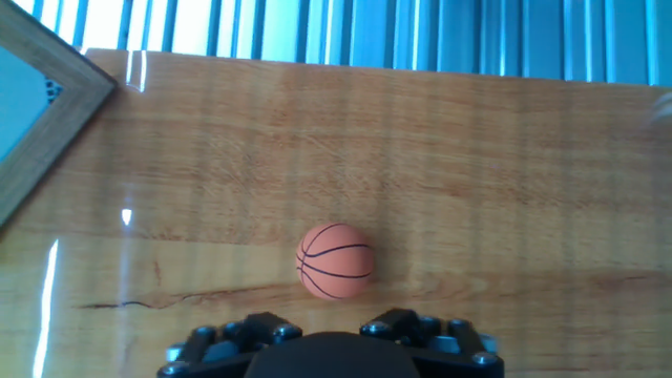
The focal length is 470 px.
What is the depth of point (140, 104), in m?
0.416
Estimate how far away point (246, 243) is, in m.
0.402
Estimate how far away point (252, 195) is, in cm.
40.7
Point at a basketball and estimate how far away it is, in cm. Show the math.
Pixel: (334, 252)
Endpoints: (296, 261), (373, 261)
Span in the image = 373 - 296 = 77 px
Actual span ≈ 5.8 cm
Depth = focal length * actual span / span in the image = 470 * 5.8 / 77 = 35.4 cm
